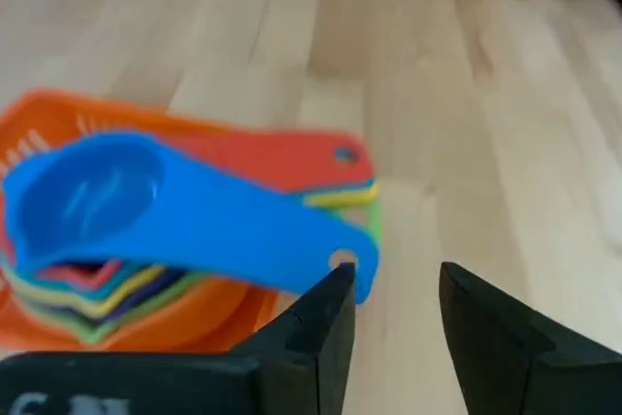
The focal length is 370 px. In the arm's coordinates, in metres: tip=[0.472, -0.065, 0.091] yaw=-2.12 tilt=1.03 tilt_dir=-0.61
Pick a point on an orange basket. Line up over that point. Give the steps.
Orange basket: pixel (52, 117)
Spot straight below the gripper: (364, 367)
Offset right in the picture ≈ -0.166 m
Offset up in the picture ≈ 0.101 m
Picture right, in the arm's axes = (cos(yaw), sin(yaw)) = (cos(-2.12), sin(-2.12)) = (-0.522, -0.853)
Picture up, in the arm's axes = (-sin(yaw), cos(yaw)) = (0.853, -0.522)
Move = offset right × picture right + offset up × picture up = -0.166 × (-0.522, -0.853) + 0.101 × (0.853, -0.522) = (0.173, 0.089) m
New position = tip + move = (0.472, -0.065) + (0.173, 0.089) = (0.645, 0.024) m
Distance to move = √(0.173² + 0.089²) = 0.195 m
Lined up before the move (within 0.02 m)? 0.195 ≥ 0.02, so no
